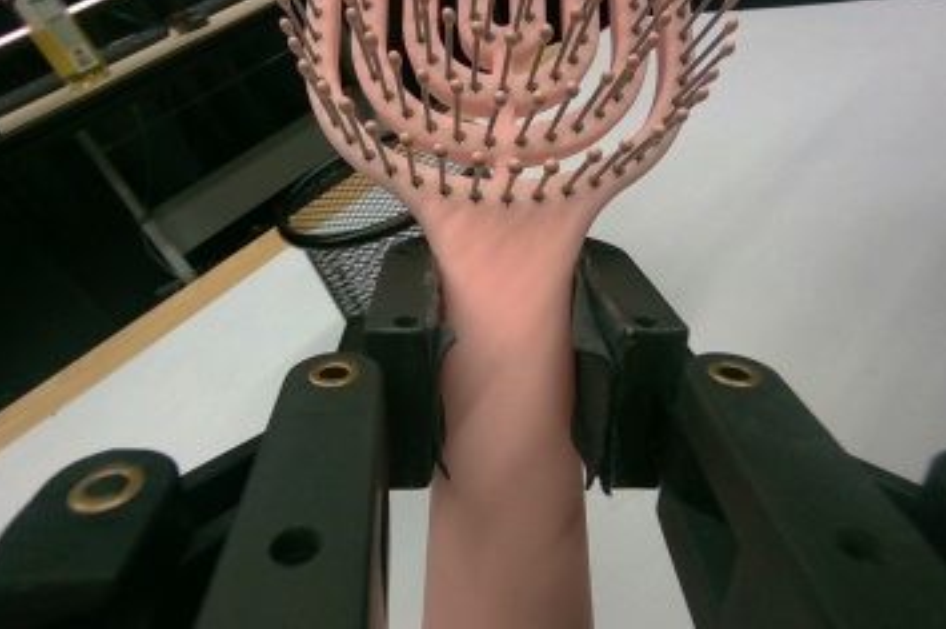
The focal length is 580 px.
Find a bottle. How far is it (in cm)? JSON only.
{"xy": [73, 57], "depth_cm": 104.0}
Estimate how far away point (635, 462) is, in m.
0.084
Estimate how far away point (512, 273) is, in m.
0.096
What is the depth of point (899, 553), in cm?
4.9
